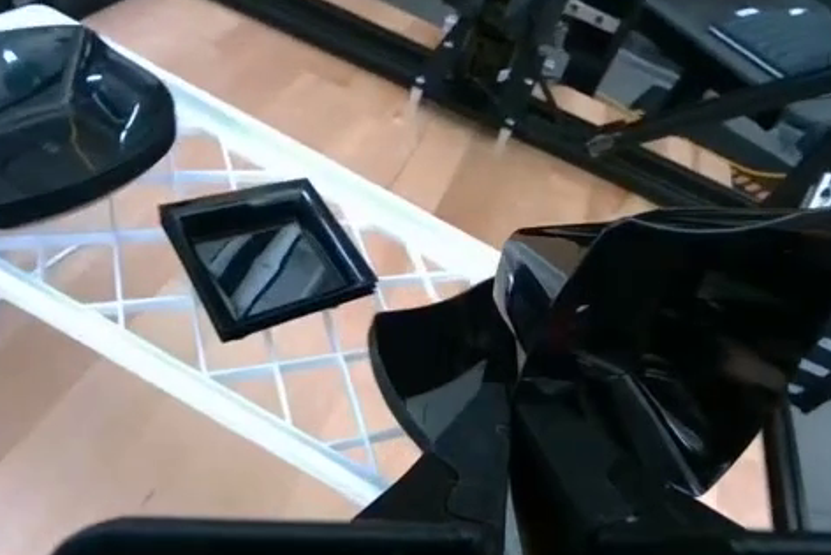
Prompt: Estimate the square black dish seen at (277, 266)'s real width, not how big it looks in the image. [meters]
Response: Measured across, the square black dish seen at (277, 266) comes to 0.061 m.

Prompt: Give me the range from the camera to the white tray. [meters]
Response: From the viewpoint of this photo, the white tray is 0.211 m away.

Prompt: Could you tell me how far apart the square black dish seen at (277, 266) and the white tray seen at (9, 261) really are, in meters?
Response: The actual distance between the square black dish seen at (277, 266) and the white tray seen at (9, 261) is close to 0.098 m.

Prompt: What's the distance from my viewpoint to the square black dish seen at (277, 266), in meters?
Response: The square black dish seen at (277, 266) lies at roughly 0.221 m from the camera.

